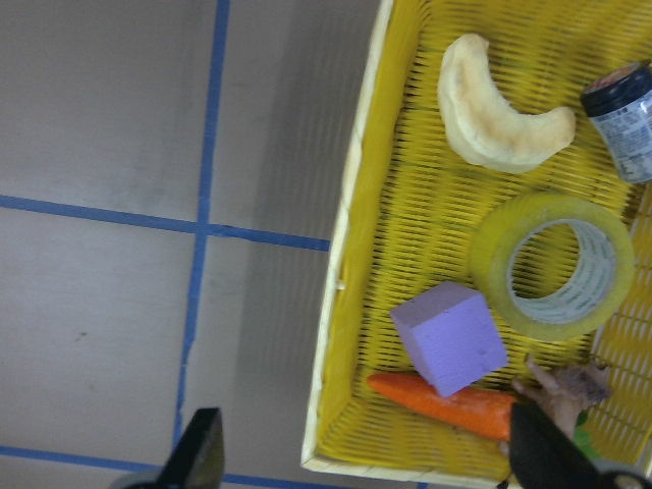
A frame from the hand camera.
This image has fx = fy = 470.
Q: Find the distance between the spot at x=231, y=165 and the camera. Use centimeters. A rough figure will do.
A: 39 cm from the camera.
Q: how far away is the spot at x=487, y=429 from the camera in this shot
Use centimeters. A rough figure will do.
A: Approximately 40 cm.
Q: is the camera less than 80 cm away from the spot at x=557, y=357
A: yes
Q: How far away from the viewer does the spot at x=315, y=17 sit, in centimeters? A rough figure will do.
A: Maybe 36 cm.
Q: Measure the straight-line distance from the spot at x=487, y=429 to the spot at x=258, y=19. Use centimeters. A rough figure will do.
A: Roughly 38 cm.
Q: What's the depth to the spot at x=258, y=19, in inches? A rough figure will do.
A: That's 14 in.
